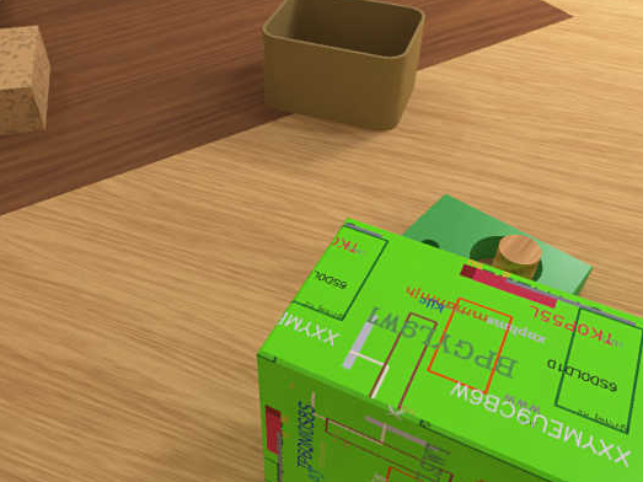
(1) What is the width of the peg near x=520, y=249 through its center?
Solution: 14 millimetres
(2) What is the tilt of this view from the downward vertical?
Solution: 45 deg
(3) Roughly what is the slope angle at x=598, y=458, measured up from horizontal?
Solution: 0 deg
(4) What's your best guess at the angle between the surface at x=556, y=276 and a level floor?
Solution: 0 deg
